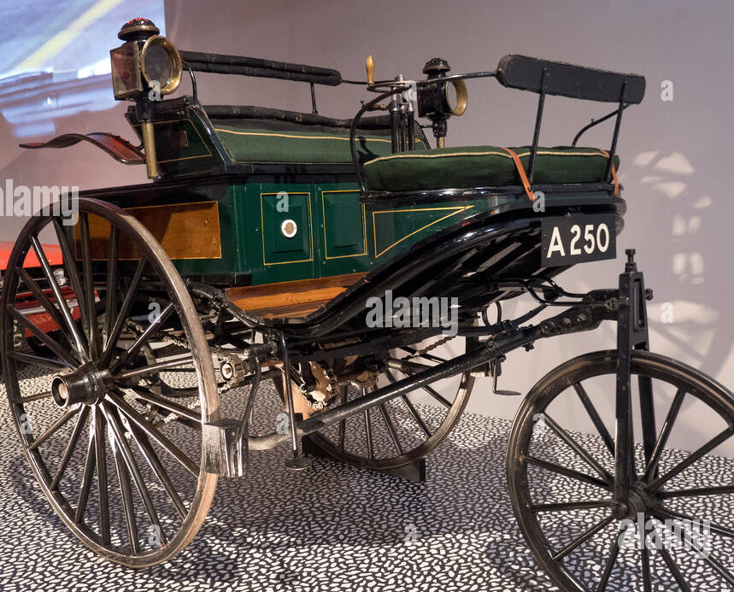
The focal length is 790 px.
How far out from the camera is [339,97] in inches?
160

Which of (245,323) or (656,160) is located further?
(656,160)

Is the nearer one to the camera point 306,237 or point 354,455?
point 306,237

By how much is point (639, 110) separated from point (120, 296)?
1.99 metres

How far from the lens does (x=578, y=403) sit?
3.30m

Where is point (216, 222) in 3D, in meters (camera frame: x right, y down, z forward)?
(-0.39, -0.19, 2.13)

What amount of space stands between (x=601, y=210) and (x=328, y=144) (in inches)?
39.8

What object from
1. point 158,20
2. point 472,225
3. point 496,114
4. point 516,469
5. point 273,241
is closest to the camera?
point 472,225

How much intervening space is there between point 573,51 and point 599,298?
69.4 inches

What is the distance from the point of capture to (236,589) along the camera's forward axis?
2042mm

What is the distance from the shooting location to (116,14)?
5.72 metres

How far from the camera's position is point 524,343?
75.4 inches

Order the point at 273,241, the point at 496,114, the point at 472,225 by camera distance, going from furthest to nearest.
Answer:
the point at 496,114 → the point at 273,241 → the point at 472,225

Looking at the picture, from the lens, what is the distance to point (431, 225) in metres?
1.62

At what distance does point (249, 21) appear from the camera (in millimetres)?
4606

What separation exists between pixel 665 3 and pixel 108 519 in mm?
2553

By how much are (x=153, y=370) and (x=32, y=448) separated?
693 millimetres

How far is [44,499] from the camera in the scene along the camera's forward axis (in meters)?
2.75

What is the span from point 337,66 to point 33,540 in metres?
2.70

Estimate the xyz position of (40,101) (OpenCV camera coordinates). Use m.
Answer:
(-2.46, -1.46, 6.27)

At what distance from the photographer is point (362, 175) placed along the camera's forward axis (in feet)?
5.77

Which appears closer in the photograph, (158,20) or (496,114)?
(496,114)

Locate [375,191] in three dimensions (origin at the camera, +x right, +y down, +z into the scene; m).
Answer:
(0.02, -0.22, 1.72)
